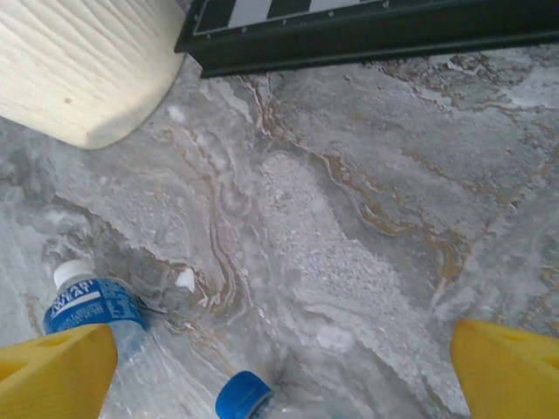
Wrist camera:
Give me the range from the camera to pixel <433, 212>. 214 millimetres
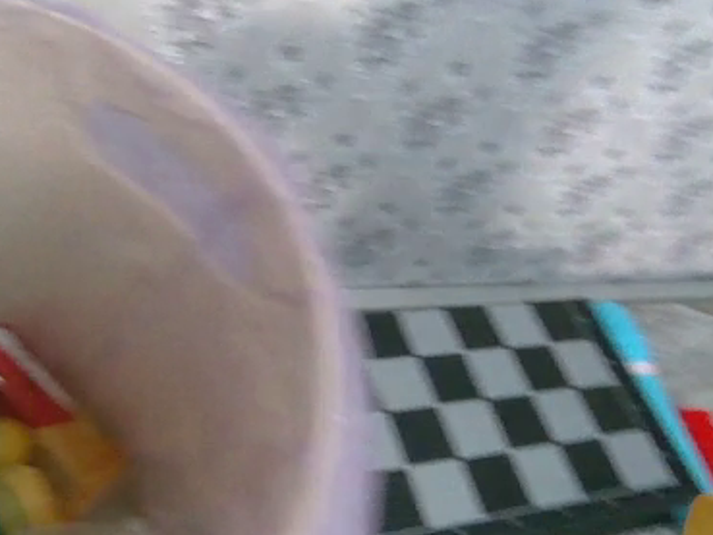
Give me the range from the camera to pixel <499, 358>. 574 millimetres
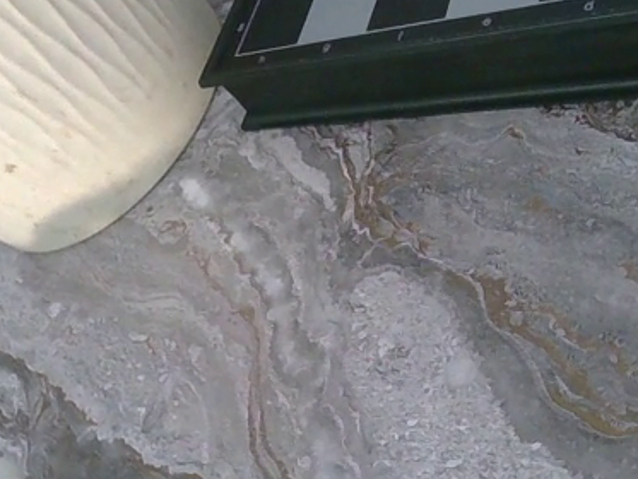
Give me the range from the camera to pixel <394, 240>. 298 millimetres
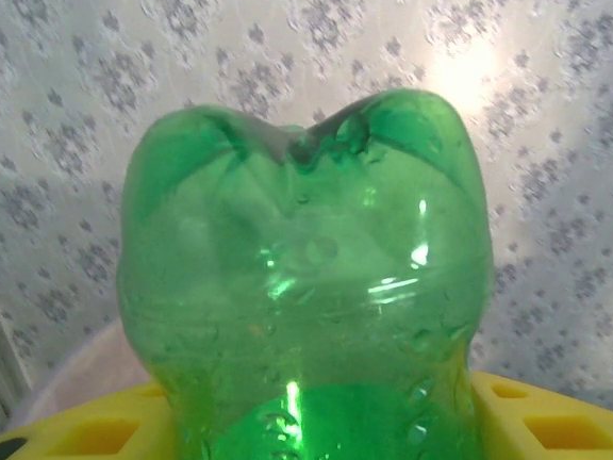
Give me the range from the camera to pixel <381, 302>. 68 millimetres
